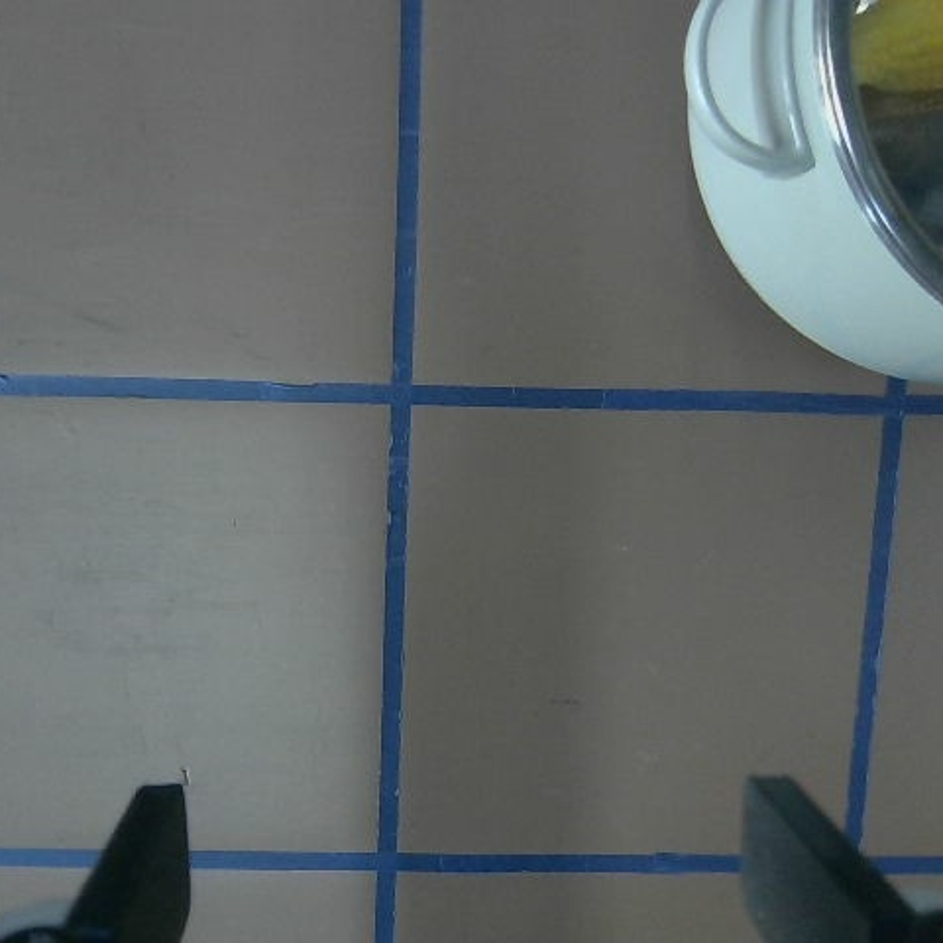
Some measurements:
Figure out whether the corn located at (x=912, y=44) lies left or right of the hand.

From what I can see, right.

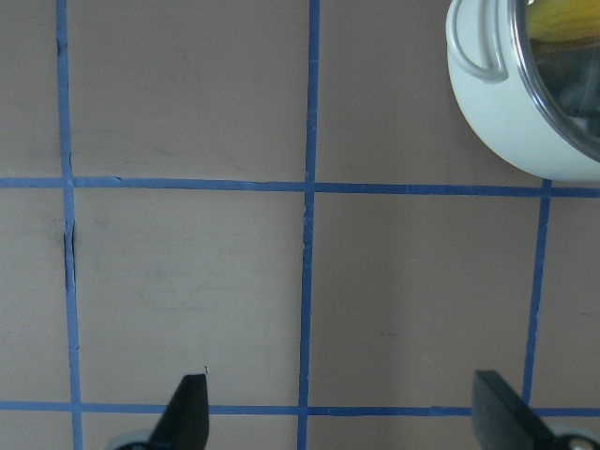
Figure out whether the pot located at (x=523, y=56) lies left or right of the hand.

From what I can see, right.

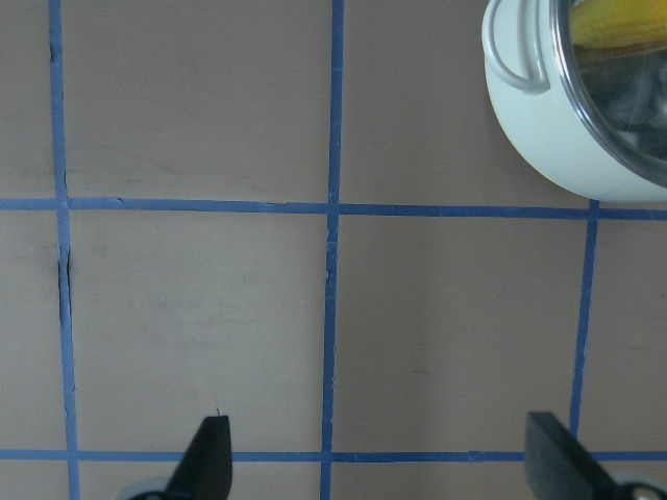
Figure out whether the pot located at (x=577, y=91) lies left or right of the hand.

From what I can see, right.

